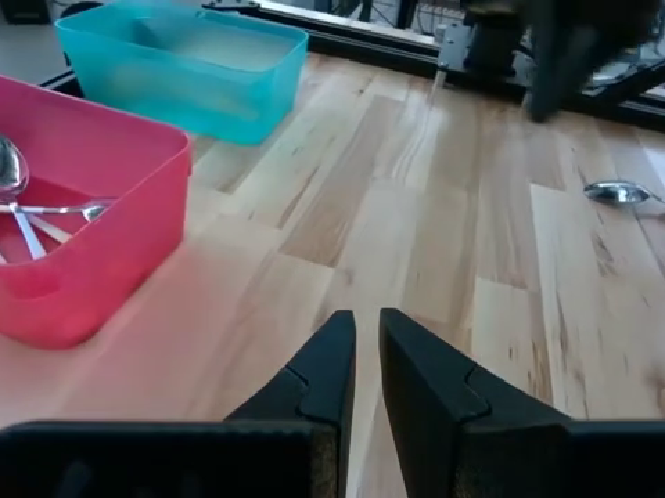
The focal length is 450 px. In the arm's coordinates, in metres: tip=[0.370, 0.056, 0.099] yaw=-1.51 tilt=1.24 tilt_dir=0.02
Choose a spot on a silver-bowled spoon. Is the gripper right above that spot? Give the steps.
Silver-bowled spoon: at (618, 192)
Where the gripper would land: below the picture
Gap right in the picture: about 0.256 m
Gap up in the picture: about 0.266 m
Picture right, in the arm's axes = (cos(yaw), sin(yaw)) = (cos(-1.51), sin(-1.51)) = (0.061, -0.998)
Picture up, in the arm's axes = (-sin(yaw), cos(yaw)) = (0.998, 0.061)
Move = gap right * picture right + gap up * picture up = 0.256 * (0.061, -0.998) + 0.266 * (0.998, 0.061) = (0.281, -0.239) m
Target = tip + move = (0.370, 0.056) + (0.281, -0.239) = (0.651, -0.183) m
Length of the move = sqrt(0.281^2 + (-0.239)^2) = 0.369 m
Lined up (within 0.02 m)? 0.369 >= 0.02, so no
